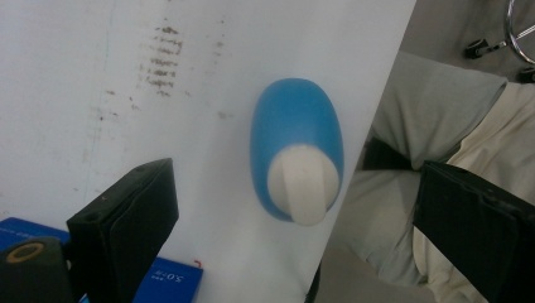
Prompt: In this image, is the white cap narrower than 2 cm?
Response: No.

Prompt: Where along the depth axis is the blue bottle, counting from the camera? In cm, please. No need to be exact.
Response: 14 cm.

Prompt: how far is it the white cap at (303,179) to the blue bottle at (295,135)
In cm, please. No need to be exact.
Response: 3 cm.

